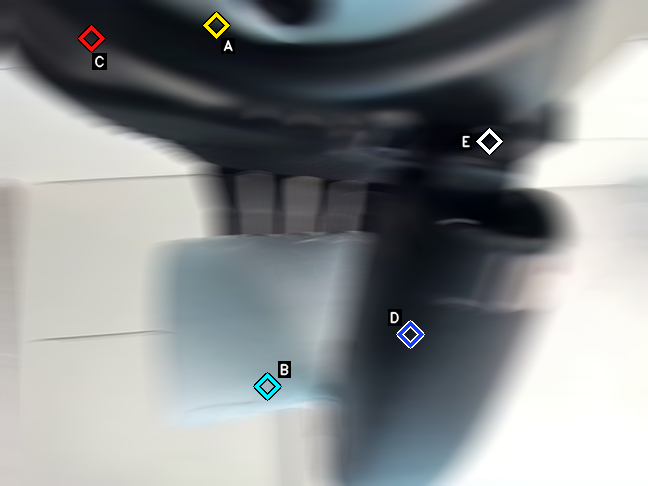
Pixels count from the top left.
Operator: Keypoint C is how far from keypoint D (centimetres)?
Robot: 6.1 centimetres
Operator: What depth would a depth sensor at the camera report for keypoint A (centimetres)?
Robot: 4.4 centimetres
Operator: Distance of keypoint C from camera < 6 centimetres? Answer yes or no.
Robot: yes
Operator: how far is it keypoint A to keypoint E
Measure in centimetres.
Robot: 4.5 centimetres
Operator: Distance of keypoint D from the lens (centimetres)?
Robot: 4.9 centimetres
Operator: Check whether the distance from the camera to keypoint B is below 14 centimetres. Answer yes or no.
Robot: yes
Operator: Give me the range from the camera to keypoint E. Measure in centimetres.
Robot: 5.0 centimetres
